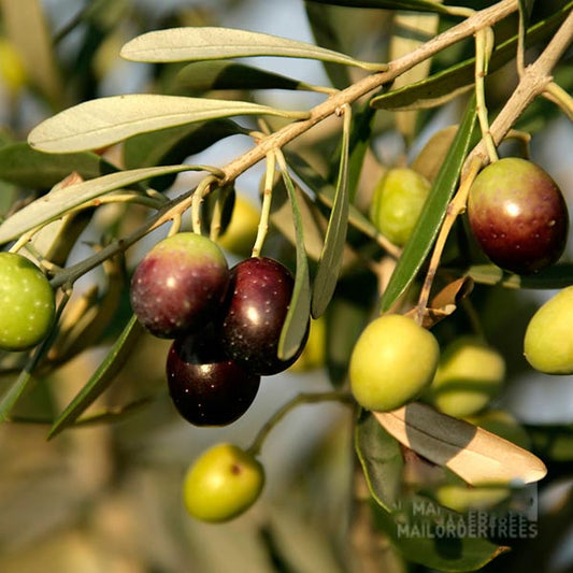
Can you estimate how wide the cluster of olives at pixel [212, 323] actually is?
3.4cm.

Would the unripe olive at pixel [180, 285] go between two walls 3.8cm apart? (Y/N)
Y.

the small green fruit at pixel [392, 362], width
1.5cm.

